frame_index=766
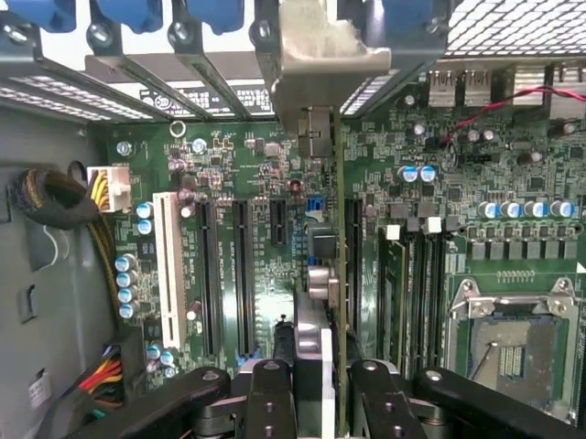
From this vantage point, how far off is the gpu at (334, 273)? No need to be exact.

about 12 cm

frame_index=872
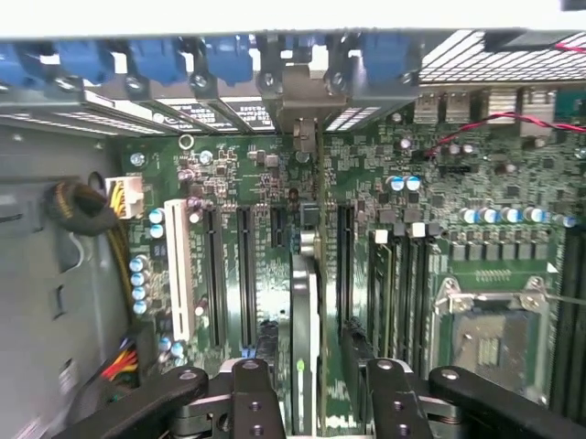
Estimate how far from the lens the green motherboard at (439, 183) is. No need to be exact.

about 22 cm

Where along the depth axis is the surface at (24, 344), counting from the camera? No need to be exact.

about 15 cm

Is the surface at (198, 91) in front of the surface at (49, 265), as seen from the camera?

yes

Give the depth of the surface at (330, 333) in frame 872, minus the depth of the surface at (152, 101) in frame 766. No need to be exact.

9 cm

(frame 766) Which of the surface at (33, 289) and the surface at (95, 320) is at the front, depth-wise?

the surface at (33, 289)

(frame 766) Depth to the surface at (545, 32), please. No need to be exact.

about 13 cm

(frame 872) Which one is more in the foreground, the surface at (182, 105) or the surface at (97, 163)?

the surface at (182, 105)

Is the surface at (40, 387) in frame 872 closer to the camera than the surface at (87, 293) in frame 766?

yes

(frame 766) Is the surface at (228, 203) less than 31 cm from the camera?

yes

